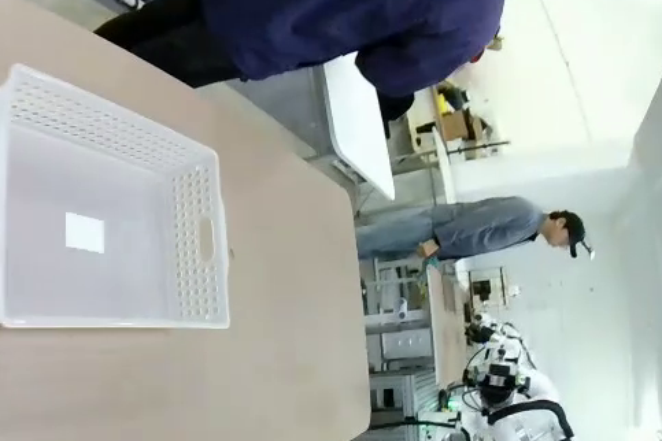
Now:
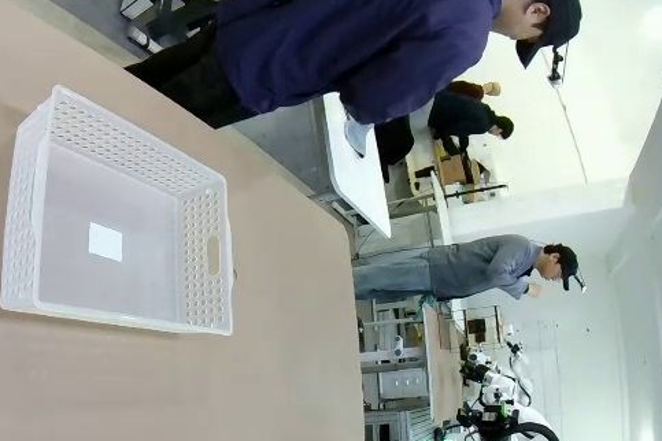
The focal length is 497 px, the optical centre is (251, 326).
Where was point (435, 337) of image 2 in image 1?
[439, 298]
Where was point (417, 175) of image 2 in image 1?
[418, 131]
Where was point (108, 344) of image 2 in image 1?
[93, 347]
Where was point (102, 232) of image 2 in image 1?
[79, 221]
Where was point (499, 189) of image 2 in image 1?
[502, 146]
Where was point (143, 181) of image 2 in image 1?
[125, 160]
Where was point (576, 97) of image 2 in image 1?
[579, 53]
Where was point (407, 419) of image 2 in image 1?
[412, 384]
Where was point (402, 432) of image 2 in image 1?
[406, 396]
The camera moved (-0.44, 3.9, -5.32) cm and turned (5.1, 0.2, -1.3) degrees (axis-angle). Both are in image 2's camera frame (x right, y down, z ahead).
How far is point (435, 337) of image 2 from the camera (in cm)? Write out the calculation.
Same point in image 1: (439, 298)
Lens distortion: too large to triangulate
Depth by eye: about 247.3 cm
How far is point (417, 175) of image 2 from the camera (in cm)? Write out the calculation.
Same point in image 1: (418, 131)
Lens distortion: too large to triangulate
Depth by eye: about 400.9 cm
